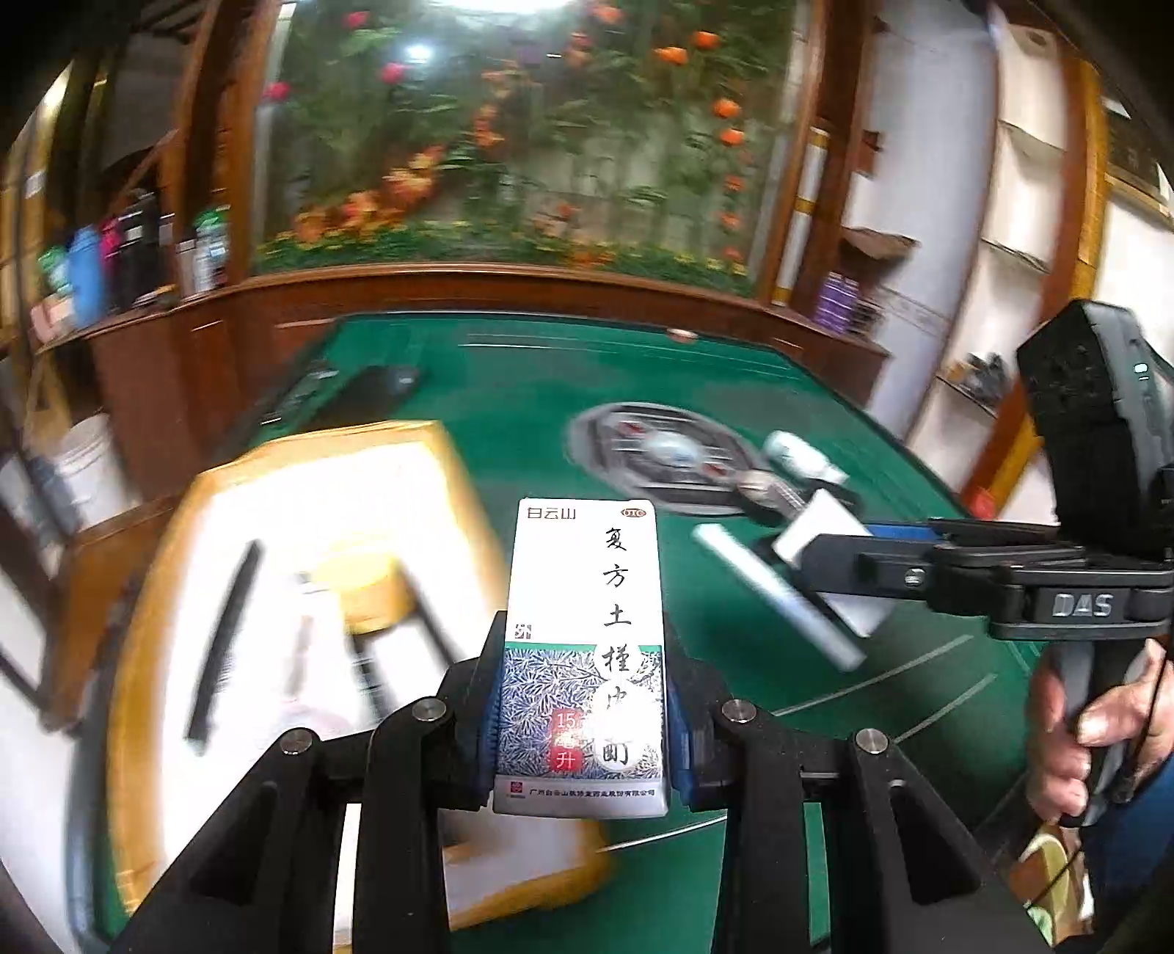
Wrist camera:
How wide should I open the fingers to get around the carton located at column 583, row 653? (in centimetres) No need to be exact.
4 centimetres

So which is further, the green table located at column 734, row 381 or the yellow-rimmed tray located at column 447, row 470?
the green table

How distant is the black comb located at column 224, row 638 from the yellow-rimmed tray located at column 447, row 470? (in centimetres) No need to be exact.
19 centimetres

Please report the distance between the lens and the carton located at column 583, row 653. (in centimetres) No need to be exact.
10 centimetres

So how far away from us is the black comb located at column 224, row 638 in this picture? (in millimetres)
170 millimetres

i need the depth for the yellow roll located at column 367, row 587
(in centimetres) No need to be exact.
21 centimetres

